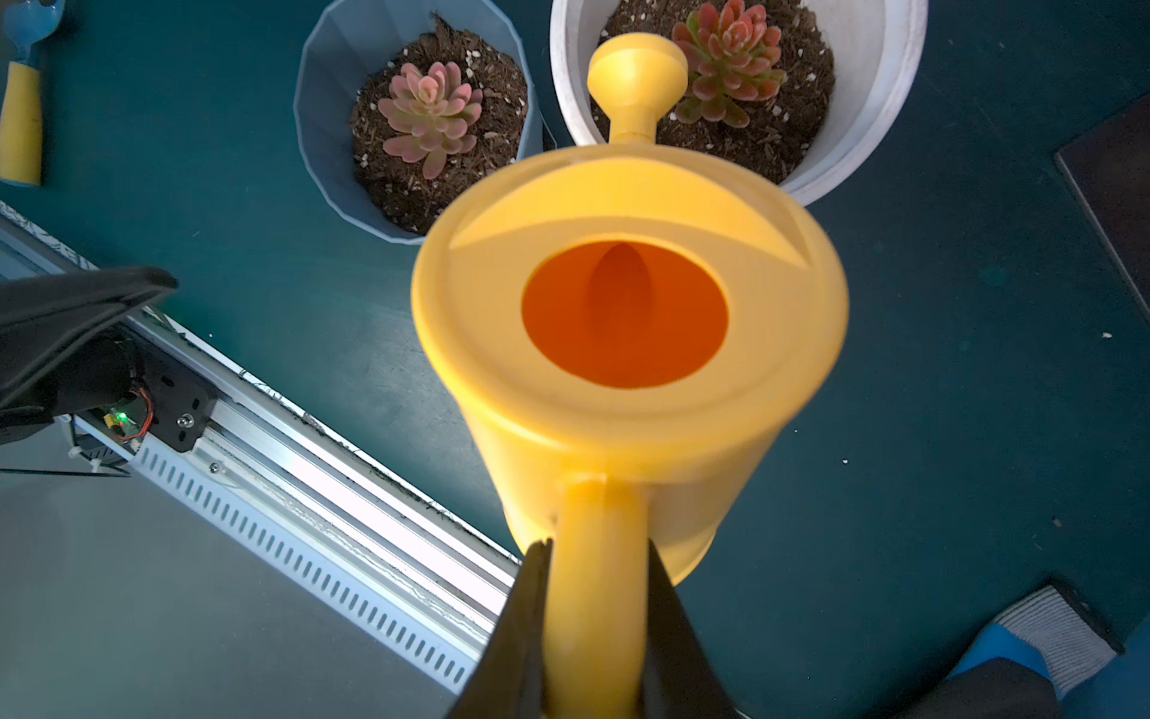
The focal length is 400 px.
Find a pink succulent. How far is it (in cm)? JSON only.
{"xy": [433, 108], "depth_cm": 24.1}
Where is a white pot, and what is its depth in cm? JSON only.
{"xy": [872, 31], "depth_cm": 20.0}
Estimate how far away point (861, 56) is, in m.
0.209
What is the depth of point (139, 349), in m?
0.385
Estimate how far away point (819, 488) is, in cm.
34.4
